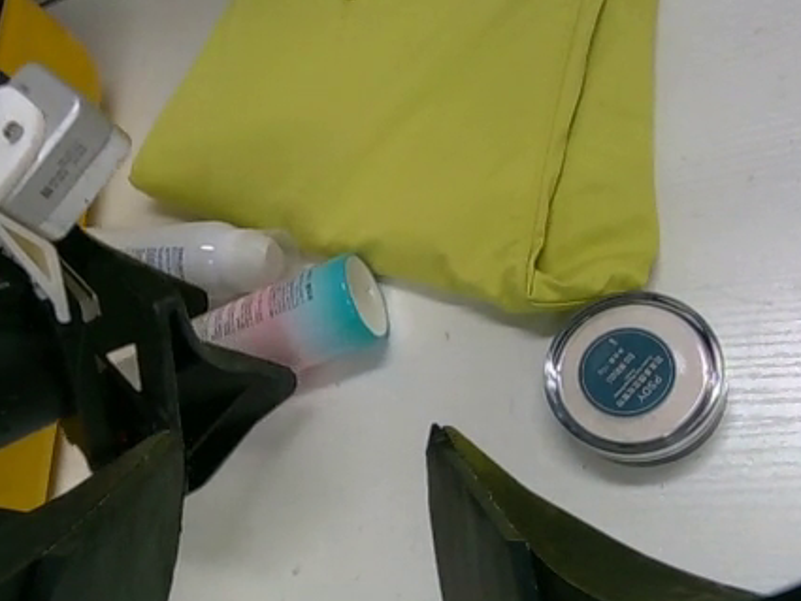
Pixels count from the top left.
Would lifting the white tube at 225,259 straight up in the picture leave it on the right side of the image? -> no
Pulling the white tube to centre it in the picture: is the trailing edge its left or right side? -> left
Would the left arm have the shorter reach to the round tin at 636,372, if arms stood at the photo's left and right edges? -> no
